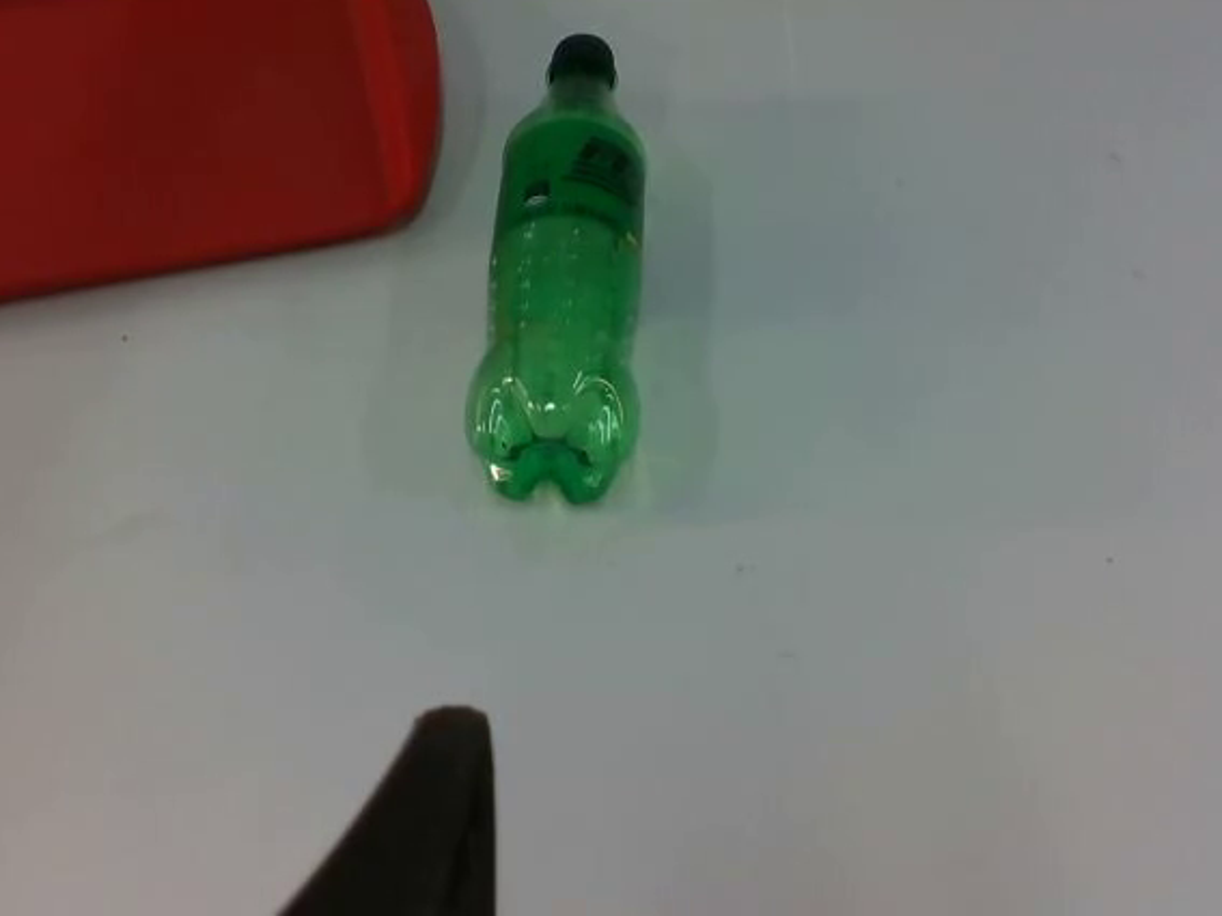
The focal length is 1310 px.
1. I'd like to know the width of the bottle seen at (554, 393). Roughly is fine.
Looks like 6 cm.
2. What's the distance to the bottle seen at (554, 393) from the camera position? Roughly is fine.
That's 45 cm.
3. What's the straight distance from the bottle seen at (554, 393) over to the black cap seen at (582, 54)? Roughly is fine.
My estimate is 21 cm.
